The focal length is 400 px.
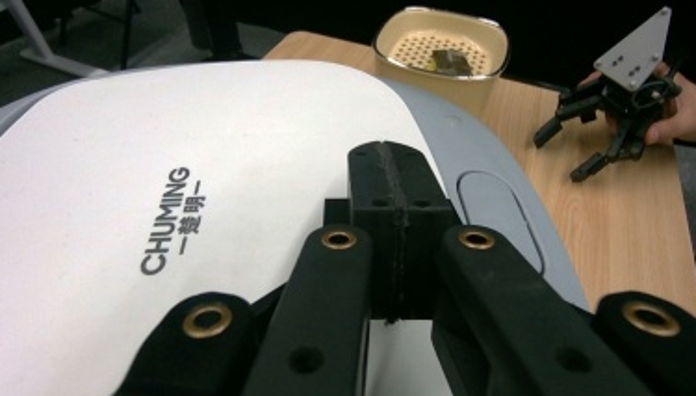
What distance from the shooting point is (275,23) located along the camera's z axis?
4.868 feet

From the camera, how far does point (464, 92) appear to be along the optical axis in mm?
402

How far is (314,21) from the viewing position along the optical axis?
134.9 centimetres

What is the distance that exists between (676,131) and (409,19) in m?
0.321

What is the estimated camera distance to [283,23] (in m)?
1.462

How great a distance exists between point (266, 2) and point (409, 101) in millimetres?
1451

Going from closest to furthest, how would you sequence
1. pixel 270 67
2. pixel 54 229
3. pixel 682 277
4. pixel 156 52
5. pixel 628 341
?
pixel 628 341 < pixel 54 229 < pixel 270 67 < pixel 682 277 < pixel 156 52

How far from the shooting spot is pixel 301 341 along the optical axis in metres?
0.055

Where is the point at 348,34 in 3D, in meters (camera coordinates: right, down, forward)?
(0.001, -0.541, 1.315)

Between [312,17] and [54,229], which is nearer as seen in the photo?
[54,229]

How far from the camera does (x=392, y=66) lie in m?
0.409

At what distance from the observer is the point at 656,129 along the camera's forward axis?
0.427 meters

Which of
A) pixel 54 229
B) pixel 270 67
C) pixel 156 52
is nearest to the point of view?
pixel 54 229

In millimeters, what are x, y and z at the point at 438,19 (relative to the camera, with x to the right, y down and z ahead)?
(111, -216, 479)

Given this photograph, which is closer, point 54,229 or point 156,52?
point 54,229

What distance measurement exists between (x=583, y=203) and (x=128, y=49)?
6.660 feet

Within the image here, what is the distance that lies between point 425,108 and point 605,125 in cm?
51.9

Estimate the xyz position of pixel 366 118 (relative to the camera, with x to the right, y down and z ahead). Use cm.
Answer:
(0.7, -2.9, 14.5)

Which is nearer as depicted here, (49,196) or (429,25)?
(49,196)

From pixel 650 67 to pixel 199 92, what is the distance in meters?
0.439

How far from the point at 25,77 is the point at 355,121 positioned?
2.180 metres

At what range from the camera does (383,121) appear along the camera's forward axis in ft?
0.470

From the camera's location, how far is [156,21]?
203.7 centimetres
